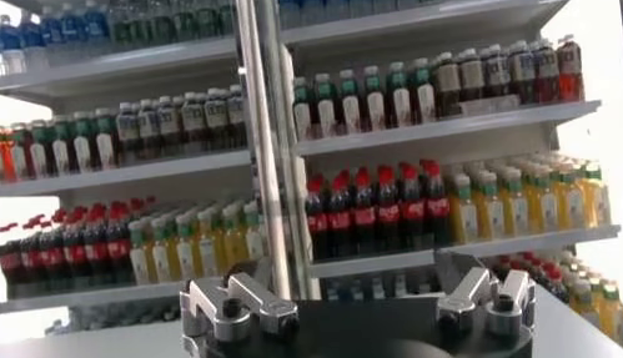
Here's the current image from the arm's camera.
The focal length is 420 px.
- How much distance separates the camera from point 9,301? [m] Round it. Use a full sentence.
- From the lens, point 9,301 is about 1.34m away.
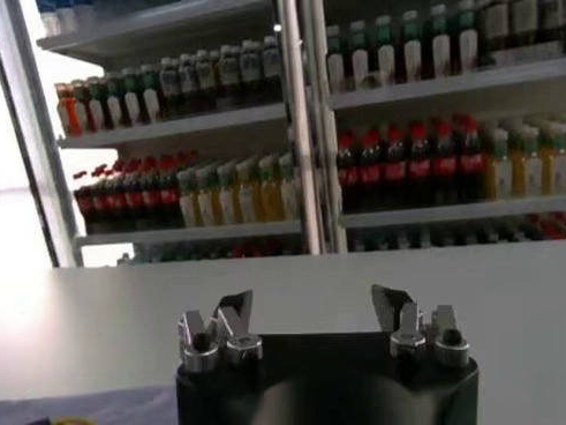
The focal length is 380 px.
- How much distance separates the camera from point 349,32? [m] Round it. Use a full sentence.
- From the lens, point 349,32 is about 1.11m away.
